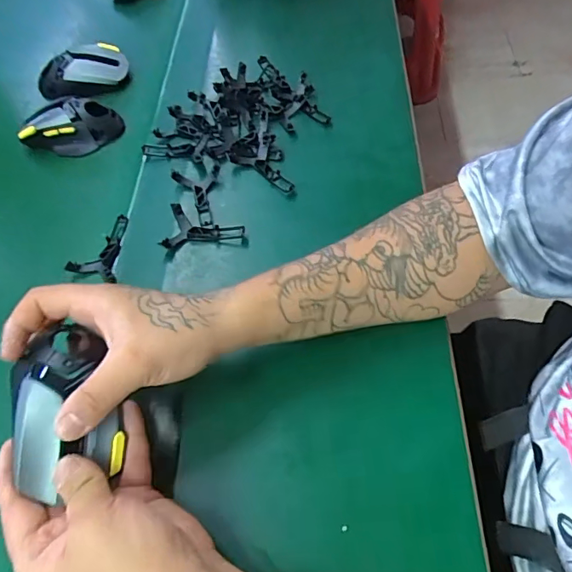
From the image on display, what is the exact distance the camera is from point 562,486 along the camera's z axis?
32.3cm

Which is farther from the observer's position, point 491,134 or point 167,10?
point 491,134

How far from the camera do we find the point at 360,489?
34.3 centimetres

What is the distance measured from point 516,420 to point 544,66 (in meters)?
1.624

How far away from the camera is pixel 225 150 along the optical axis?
1.698 feet

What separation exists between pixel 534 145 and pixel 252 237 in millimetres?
254

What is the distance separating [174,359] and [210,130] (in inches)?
12.20

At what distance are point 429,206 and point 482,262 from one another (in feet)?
0.193

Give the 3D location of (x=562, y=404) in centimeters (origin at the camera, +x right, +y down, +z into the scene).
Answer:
(20.0, 8.6, 34.9)

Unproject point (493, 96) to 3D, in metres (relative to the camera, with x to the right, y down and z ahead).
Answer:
(0.675, -0.617, 1.568)

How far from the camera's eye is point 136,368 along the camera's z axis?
0.291 m

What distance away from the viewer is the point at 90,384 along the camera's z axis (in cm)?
29.0

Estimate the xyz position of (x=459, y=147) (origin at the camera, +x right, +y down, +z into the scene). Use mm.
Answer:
(543, -434, 1511)

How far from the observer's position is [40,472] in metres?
0.291

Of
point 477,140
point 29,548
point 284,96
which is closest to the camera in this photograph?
point 29,548

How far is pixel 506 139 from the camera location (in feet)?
5.084

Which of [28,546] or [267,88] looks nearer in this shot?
[28,546]

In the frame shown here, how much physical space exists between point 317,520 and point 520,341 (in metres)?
0.339

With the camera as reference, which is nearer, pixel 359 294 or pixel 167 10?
pixel 359 294

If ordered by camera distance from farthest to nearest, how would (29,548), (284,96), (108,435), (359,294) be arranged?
(284,96)
(359,294)
(108,435)
(29,548)

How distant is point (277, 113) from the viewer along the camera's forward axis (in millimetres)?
543

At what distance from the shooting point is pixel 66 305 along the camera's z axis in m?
0.311

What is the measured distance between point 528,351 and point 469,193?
0.848 feet
